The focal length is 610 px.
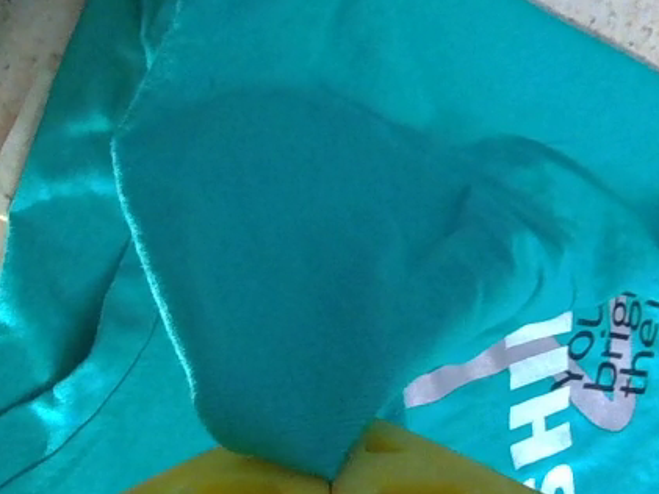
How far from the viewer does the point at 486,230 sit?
0.193 metres

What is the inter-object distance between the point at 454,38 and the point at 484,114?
0.094 ft

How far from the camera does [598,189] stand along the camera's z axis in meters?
0.236

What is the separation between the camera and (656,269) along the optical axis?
0.805 ft

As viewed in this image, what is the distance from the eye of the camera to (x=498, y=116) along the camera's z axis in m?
0.216

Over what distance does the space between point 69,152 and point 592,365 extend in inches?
8.59

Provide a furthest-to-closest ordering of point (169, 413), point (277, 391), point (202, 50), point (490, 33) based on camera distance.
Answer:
point (490, 33), point (169, 413), point (202, 50), point (277, 391)

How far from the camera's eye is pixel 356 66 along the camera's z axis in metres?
0.184

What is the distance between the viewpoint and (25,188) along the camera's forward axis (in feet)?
0.500

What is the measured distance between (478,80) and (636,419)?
0.173 meters

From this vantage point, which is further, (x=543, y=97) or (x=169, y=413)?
(x=543, y=97)

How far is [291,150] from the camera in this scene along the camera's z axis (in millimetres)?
157

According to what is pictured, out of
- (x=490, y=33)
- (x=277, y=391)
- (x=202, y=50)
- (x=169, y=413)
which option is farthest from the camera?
(x=490, y=33)

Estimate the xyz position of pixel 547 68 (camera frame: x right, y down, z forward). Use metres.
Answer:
(0.080, -0.066, 0.223)

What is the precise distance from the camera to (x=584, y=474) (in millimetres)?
265

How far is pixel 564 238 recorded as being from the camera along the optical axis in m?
0.223

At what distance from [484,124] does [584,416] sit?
0.135m

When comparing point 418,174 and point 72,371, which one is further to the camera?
point 418,174

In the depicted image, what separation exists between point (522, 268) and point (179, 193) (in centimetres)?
11.8

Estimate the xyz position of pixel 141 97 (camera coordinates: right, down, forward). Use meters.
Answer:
(-0.043, -0.034, 0.138)

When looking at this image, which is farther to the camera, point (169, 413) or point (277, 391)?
point (169, 413)

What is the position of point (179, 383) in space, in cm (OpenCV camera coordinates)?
(-4.4, 4.0, 17.8)

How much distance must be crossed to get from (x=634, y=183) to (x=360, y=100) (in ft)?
0.430
